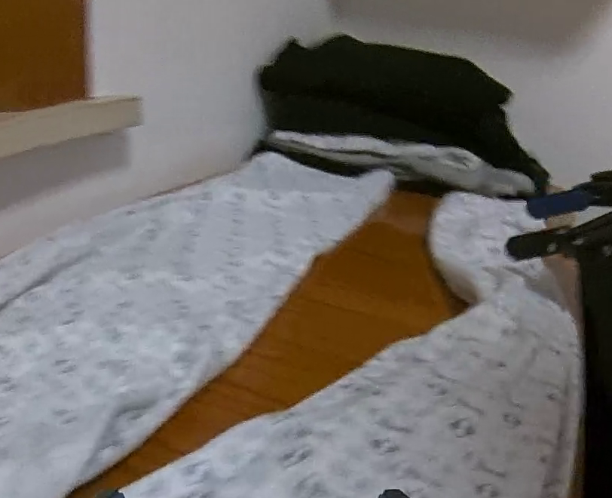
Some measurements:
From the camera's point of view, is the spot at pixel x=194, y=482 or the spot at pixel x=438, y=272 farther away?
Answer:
The spot at pixel x=438, y=272.
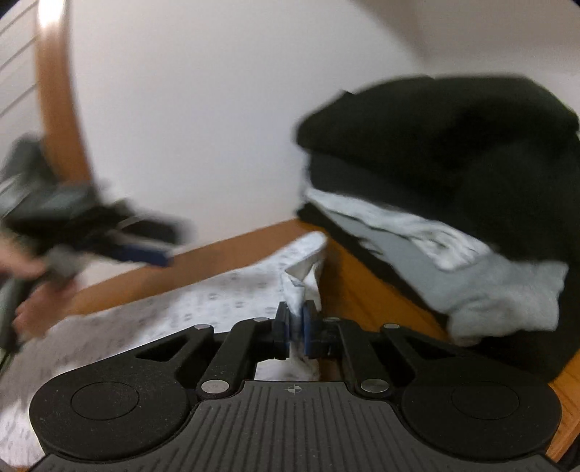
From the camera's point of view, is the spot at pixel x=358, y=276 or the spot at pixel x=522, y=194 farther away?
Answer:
The spot at pixel x=358, y=276.
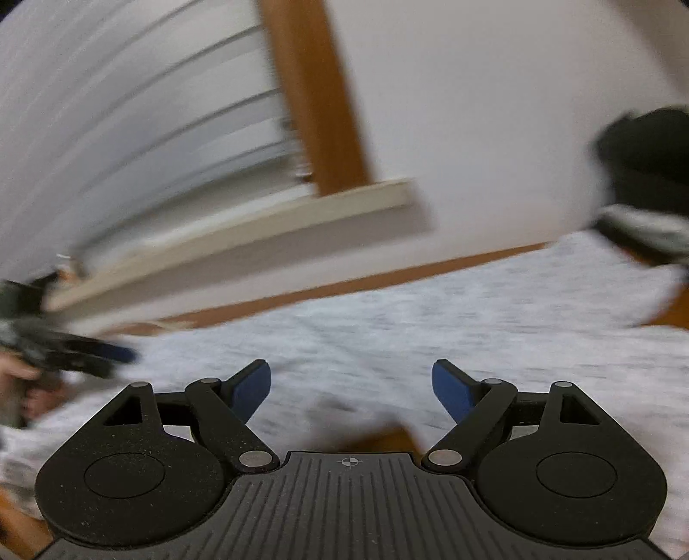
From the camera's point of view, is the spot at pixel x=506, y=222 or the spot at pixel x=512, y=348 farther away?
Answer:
The spot at pixel x=506, y=222.
